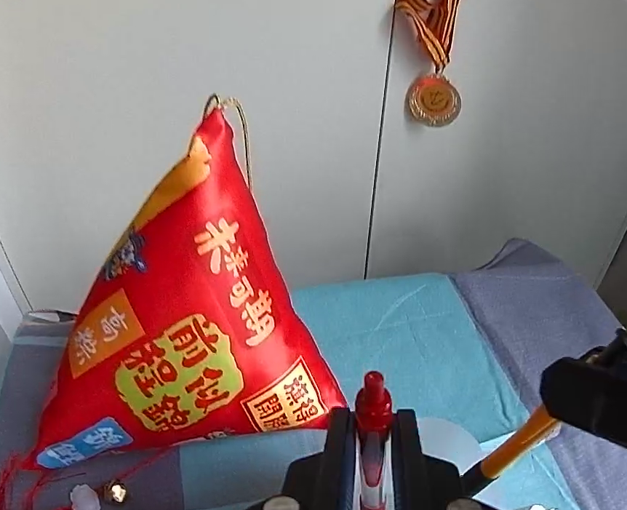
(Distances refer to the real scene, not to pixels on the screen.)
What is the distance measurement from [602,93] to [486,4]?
0.246 m

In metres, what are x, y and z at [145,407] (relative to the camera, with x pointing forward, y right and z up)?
(0.205, -0.087, -0.073)

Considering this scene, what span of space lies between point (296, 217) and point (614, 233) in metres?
0.614

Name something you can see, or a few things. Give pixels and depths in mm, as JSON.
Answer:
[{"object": "big red cloth pyramid bag", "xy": [187, 336], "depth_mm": 209}, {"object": "red pen", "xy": [374, 417], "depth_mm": 105}]

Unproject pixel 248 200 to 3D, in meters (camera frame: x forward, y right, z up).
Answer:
(0.237, -0.035, 0.029)

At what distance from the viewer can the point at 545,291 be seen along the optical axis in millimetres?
396

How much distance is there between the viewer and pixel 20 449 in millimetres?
259

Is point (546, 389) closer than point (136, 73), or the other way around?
point (546, 389)

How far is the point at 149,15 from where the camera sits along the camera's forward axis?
0.392 meters

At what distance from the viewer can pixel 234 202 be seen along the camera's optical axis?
0.226m

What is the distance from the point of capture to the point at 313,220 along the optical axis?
591 millimetres

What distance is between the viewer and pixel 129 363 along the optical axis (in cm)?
20.2

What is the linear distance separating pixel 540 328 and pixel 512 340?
0.036 metres

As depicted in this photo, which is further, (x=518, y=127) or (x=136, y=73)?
(x=518, y=127)

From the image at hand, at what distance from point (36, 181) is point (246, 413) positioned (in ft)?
1.394

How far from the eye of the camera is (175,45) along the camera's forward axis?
0.419 metres

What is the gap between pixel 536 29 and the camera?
0.463 meters

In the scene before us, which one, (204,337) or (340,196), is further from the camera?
(340,196)
